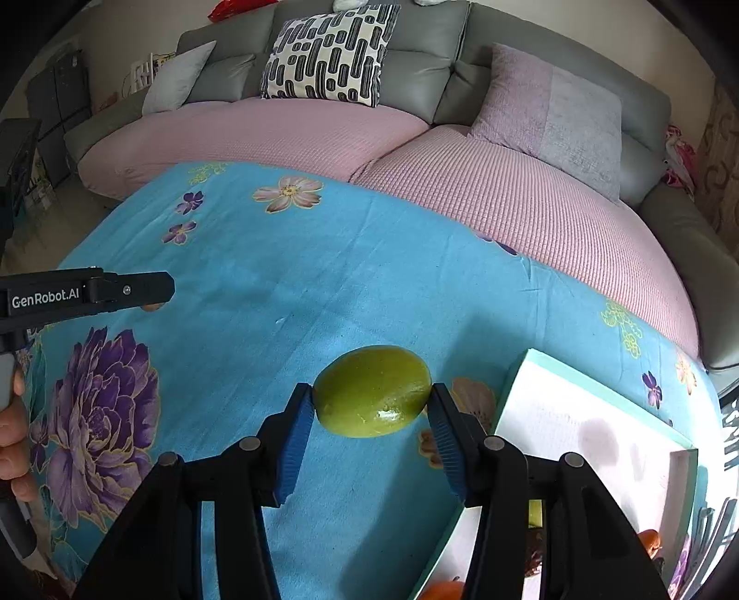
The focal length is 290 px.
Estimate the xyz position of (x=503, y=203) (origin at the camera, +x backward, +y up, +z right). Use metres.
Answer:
(-0.354, 0.166, 0.197)

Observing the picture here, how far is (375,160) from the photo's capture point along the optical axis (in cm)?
47.7

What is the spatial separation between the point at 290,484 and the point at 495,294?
237mm

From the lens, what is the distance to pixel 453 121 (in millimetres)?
672

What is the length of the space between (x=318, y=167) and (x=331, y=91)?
414 millimetres

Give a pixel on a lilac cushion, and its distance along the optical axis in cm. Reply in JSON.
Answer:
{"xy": [554, 116], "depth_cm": 41.7}

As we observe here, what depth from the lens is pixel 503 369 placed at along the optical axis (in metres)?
0.205

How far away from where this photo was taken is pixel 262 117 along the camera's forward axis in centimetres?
51.7

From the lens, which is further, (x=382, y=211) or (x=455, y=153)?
(x=455, y=153)

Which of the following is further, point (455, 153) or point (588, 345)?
point (455, 153)

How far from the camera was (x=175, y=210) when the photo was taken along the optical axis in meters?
0.289

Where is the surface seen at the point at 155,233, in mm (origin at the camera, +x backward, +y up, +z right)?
(-263, 102, -259)

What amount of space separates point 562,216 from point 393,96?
0.634m

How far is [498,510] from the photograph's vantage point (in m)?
0.047

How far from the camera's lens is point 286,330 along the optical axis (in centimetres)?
21.1

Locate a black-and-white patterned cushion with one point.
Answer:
(328, 56)

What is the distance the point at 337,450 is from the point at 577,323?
257 mm

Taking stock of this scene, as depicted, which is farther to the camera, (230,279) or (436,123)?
(436,123)

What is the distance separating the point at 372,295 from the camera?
0.236m
